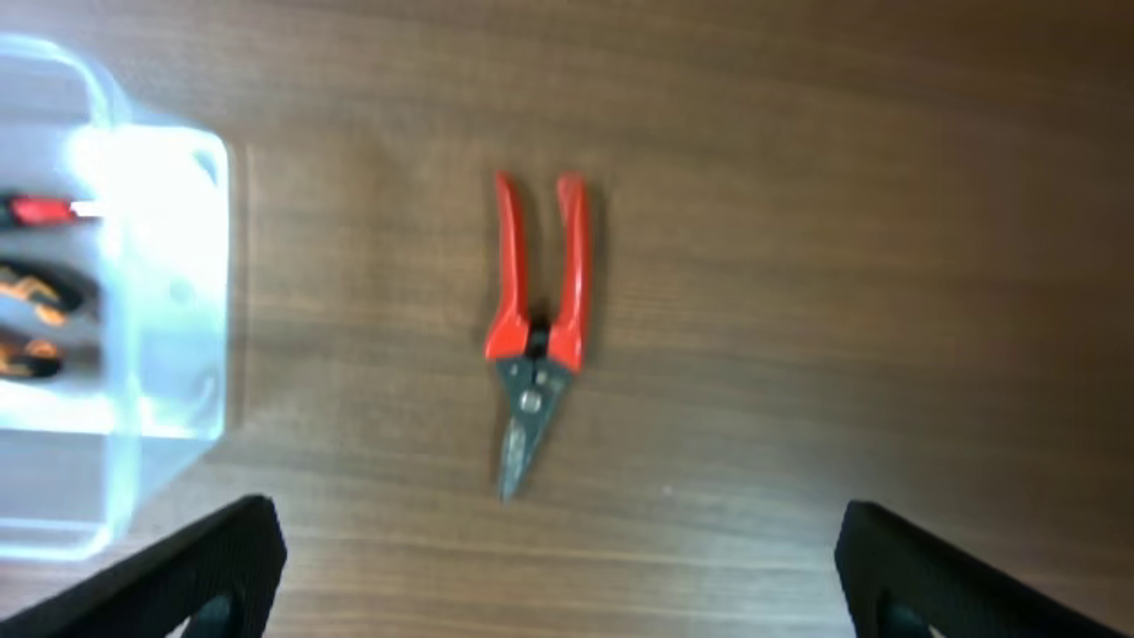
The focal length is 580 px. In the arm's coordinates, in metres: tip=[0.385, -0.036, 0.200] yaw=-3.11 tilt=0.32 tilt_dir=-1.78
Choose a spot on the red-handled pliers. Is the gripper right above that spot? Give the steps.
Red-handled pliers: at (534, 348)
Spot straight below the gripper: (532, 338)
Offset right in the image ≈ 0.001 m
Offset up in the image ≈ -0.005 m
Image right, in the arm's axes = (cos(yaw), sin(yaw)) = (cos(-3.11), sin(-3.11)) = (-1.000, -0.032)
Image up, in the arm's axes = (-sin(yaw), cos(yaw)) = (0.032, -1.000)
Move = offset right · image right + offset up · image up = 0.001 · (-1.000, -0.032) + (-0.005) · (0.032, -1.000) = (-0.001, 0.005) m
Goal = tip + move = (0.385, -0.036) + (-0.001, 0.005) = (0.384, -0.031) m
Length of the move = √((-0.001)² + 0.005²) = 0.005 m
Lined up (within 0.02 m)? 0.005 < 0.02, so yes
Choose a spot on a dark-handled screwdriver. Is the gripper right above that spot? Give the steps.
Dark-handled screwdriver: at (32, 284)
Spot straight below the gripper: (532, 338)
Offset right in the image ≈ -0.239 m
Offset up in the image ≈ 0.028 m
Image right, in the arm's axes = (cos(yaw), sin(yaw)) = (cos(-3.11), sin(-3.11)) = (-1.000, -0.032)
Image up, in the arm's axes = (-sin(yaw), cos(yaw)) = (0.032, -1.000)
Move = offset right · image right + offset up · image up = -0.239 · (-1.000, -0.032) + 0.028 · (0.032, -1.000) = (0.240, -0.020) m
Goal = tip + move = (0.385, -0.036) + (0.240, -0.020) = (0.625, -0.056) m
Length of the move = √(0.240² + (-0.020)²) = 0.241 m
Lined up (within 0.02 m)? 0.241 ≥ 0.02, so no
